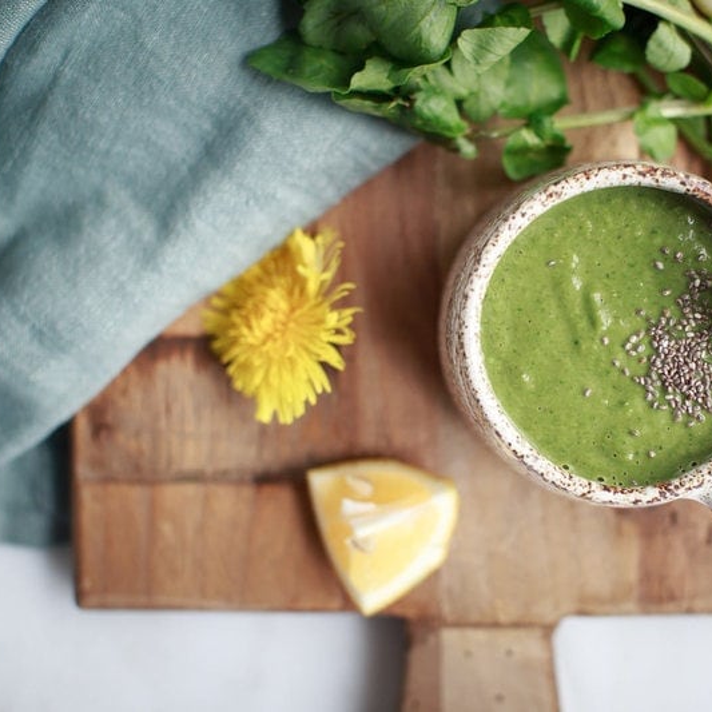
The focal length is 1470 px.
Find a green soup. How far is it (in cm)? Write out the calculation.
Position in the image: (620, 334)
Endpoints: (604, 190), (636, 484)
Apparent span = sqrt((636 - 604)^2 + (484 - 190)^2) = 296 px
True span ≈ 8.1 cm
Distance from the camera = focal length * true span / apparent span = 1470 * 8.1 / 296 = 40.2 cm
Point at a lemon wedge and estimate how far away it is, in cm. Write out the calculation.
Position in the image: (382, 525)
Endpoints: (350, 461), (412, 588)
Apparent span = sqrt((412 - 350)^2 + (588 - 461)^2) = 141 px
True span ≈ 4.4 cm
Distance from the camera = focal length * true span / apparent span = 1470 * 4.4 / 141 = 45.9 cm
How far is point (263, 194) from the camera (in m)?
0.439
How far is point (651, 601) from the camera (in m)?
0.468
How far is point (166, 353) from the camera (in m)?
0.467
